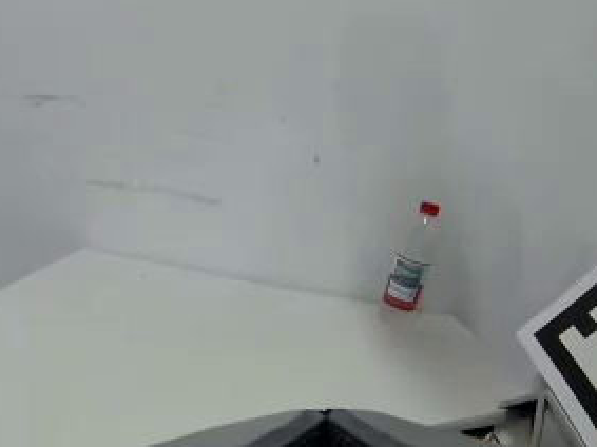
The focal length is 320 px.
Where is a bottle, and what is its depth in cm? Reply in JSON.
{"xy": [410, 270], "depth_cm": 54.6}
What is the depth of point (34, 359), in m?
0.267
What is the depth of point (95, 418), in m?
0.235
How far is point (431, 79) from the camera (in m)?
0.584
